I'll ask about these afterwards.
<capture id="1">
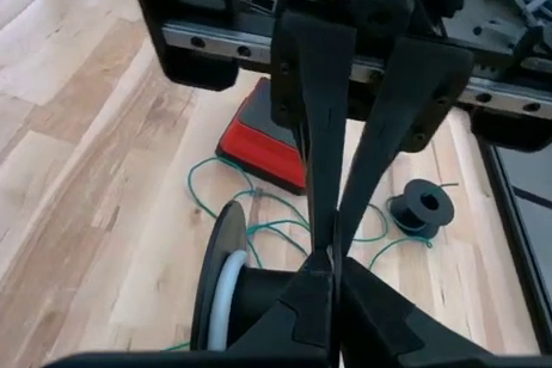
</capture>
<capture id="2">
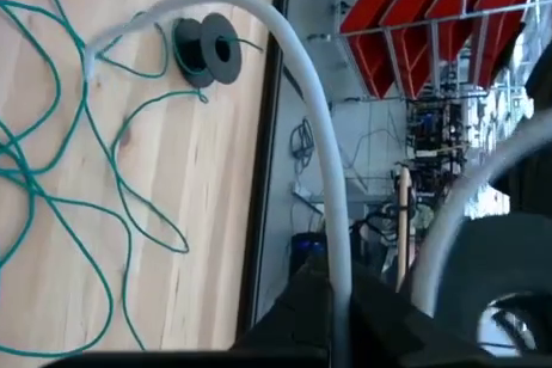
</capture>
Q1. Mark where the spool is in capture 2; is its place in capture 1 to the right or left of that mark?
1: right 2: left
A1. 1

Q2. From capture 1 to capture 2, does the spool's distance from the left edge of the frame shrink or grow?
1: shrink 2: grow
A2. 1

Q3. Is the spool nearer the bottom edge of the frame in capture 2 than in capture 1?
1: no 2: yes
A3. 1

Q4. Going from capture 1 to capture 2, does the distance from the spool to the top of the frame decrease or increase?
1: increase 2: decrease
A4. 2

